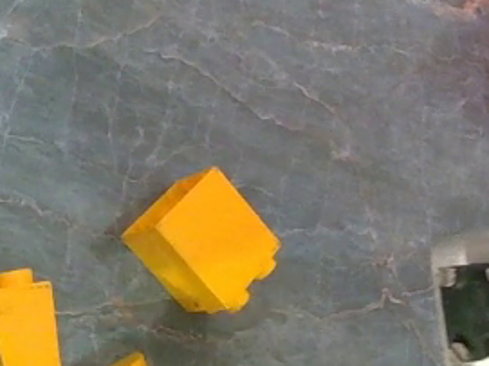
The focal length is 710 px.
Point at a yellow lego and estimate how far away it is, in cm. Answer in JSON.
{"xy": [199, 237], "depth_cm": 23.9}
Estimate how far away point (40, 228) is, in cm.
23.8
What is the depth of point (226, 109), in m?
0.296
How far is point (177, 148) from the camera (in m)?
0.278
